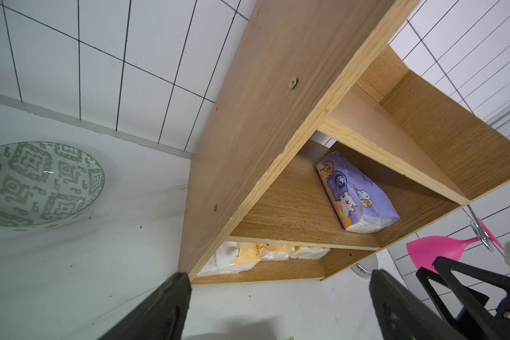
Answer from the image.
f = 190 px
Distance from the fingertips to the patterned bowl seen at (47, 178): 36.2 centimeters.
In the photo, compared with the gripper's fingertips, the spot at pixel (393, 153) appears higher.
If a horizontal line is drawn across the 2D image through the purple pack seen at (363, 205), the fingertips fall below it.
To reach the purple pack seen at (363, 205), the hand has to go right.
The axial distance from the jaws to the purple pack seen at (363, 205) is 18.8 centimeters.
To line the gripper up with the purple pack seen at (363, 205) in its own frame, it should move 14.2 centimeters to the right and 9.8 centimeters down.
